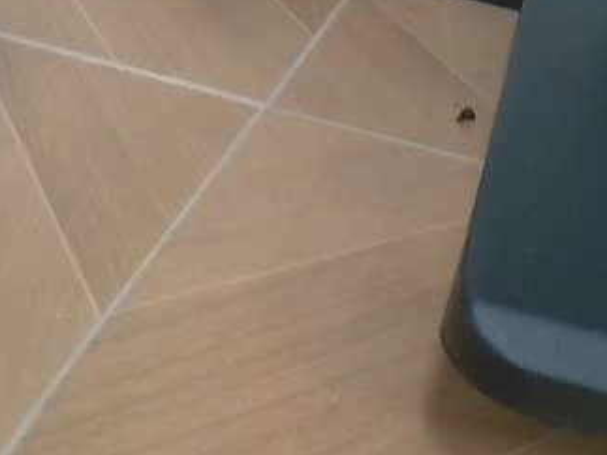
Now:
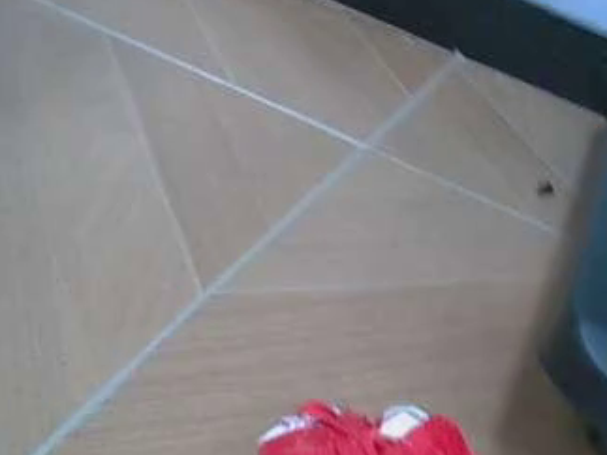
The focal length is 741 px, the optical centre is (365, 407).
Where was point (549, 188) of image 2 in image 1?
[469, 113]
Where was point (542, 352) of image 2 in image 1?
[444, 336]
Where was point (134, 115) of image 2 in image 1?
[9, 122]
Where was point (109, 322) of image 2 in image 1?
[4, 370]
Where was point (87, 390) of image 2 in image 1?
out of view
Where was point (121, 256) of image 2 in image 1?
[9, 292]
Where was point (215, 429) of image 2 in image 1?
out of view
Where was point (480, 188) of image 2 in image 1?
[394, 129]
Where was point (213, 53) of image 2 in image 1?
[89, 29]
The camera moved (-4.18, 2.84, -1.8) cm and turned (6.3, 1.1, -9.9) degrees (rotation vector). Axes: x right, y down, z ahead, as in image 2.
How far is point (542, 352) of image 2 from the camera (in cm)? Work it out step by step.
Match in image 1: (444, 336)
Lens distortion: small
Without the rotation = (444, 336) rotated by (-6.3, -1.1, 9.9) degrees = (433, 431)
Shift in x = 433 - 542 = -109 px
Pixels from centre = 433 - 365 = 68 px
Depth = (focal length * move right - pixels from centre * move ahead) / shift = (741 * (-4.18) - 68 * (-1.8)) / (-109) = (-3097.38 - (-122.4)) / (-109) = -2974.98 / (-109) = 27.3 cm
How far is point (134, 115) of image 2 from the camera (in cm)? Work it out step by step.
Match in image 1: (9, 122)
Lens distortion: small
Without the rotation = (9, 122) rotated by (-6.3, -1.1, 9.9) degrees = (52, 154)
Shift in x = 52 - 134 = -82 px
Pixels from centre = 52 - 365 = -313 px
Depth = (focal length * move right - pixels from centre * move ahead) / shift = (741 * (-4.18) - (-313) * (-1.8)) / (-82) = (-3097.38 - 563.4) / (-82) = -3660.78 / (-82) = 44.6 cm
